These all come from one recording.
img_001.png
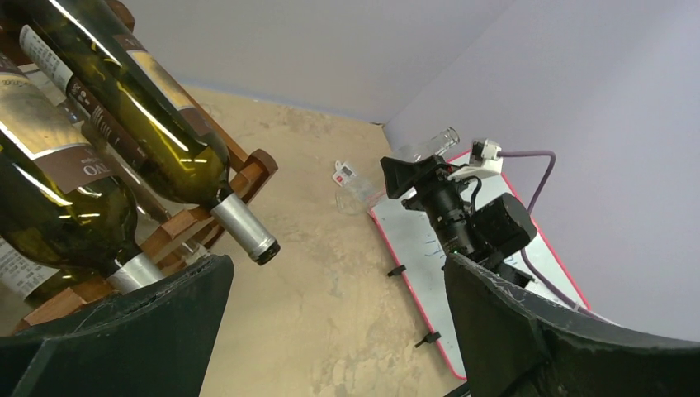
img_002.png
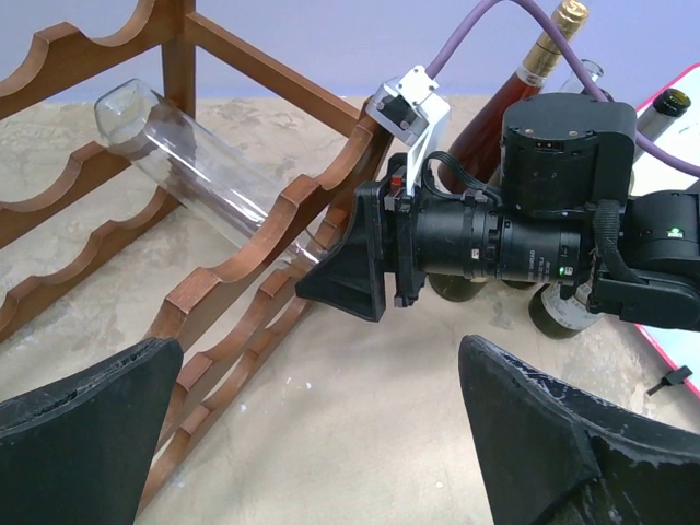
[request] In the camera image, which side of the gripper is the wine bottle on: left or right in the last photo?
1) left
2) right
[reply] 1
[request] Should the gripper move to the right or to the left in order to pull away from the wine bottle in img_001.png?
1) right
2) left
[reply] 1
